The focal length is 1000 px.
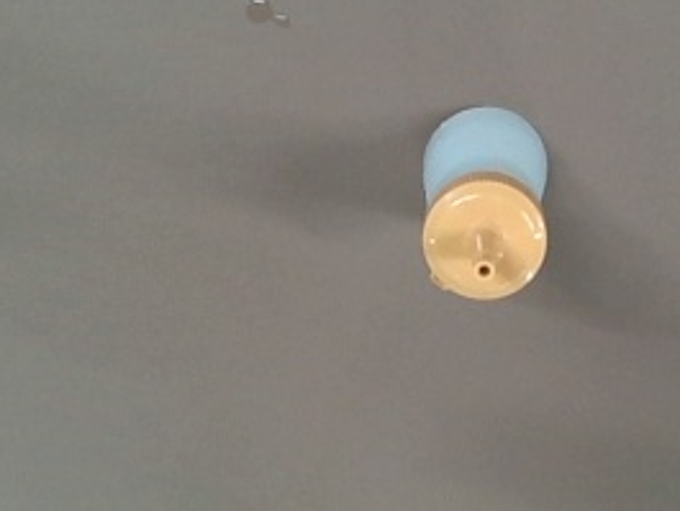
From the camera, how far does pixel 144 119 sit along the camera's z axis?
59.1 centimetres

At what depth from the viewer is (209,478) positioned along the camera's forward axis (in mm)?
653

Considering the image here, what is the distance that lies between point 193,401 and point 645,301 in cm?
28.6

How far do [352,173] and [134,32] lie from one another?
147 mm

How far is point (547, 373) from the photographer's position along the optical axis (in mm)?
602

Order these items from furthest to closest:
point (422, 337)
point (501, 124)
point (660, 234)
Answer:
1. point (422, 337)
2. point (660, 234)
3. point (501, 124)

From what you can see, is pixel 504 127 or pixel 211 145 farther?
pixel 211 145

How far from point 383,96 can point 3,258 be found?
9.98 inches

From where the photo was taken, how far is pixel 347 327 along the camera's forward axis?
610 mm

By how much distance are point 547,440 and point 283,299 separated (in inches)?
7.33

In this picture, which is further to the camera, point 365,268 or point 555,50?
point 365,268

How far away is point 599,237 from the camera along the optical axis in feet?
1.88

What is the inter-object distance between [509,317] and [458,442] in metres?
0.09

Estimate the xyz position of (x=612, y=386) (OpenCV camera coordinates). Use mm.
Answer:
(167, 81, 598)

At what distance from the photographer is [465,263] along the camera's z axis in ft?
1.37

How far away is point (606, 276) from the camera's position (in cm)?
57.9

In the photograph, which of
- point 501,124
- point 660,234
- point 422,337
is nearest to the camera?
point 501,124

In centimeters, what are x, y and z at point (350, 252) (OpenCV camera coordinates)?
(0.7, -0.2, 59.7)

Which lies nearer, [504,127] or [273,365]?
[504,127]

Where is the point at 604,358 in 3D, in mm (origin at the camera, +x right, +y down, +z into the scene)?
(161, 63, 594)

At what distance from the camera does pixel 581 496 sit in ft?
2.04

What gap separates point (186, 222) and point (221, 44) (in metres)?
0.11

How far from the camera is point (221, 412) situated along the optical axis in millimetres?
638
